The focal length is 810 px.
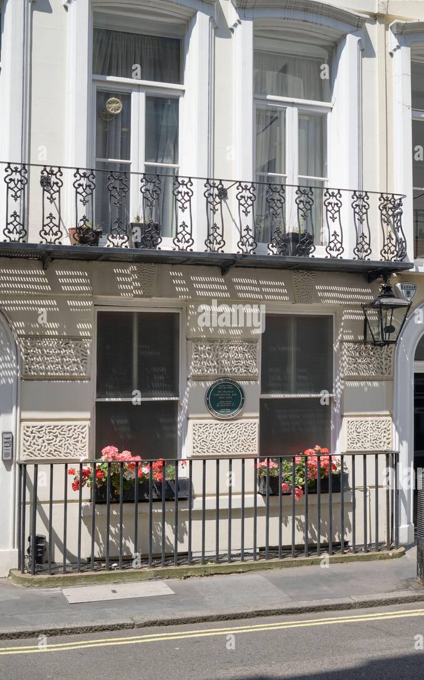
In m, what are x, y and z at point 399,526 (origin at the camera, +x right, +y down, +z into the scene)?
(2.75, 2.74, 11.81)

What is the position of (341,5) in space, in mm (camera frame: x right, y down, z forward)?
(1911, -4932, 11971)

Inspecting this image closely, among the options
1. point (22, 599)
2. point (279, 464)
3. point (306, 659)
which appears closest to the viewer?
point (306, 659)

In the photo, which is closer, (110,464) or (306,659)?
(306,659)

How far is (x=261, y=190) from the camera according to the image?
11.6m

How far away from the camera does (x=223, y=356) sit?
11.2 m

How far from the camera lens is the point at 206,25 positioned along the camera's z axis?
11225mm

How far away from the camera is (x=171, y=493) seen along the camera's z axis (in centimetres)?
1077

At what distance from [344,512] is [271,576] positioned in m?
1.82

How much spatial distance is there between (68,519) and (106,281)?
10.2 feet

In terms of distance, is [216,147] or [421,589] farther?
[216,147]

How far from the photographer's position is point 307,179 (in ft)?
39.5

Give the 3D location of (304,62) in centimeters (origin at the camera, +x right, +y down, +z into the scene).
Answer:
(139, -417, 1222)

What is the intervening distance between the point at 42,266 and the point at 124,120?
8.03 feet

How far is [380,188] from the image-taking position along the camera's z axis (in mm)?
12069

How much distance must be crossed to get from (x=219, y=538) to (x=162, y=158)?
528cm

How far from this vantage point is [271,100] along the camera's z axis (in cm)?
1190

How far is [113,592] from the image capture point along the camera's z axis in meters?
9.36

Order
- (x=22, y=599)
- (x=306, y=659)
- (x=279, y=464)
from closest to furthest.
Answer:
1. (x=306, y=659)
2. (x=22, y=599)
3. (x=279, y=464)

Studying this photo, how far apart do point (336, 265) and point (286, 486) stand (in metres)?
3.12

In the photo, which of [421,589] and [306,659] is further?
[421,589]

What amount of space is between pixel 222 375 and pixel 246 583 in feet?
9.30

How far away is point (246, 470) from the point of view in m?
11.3
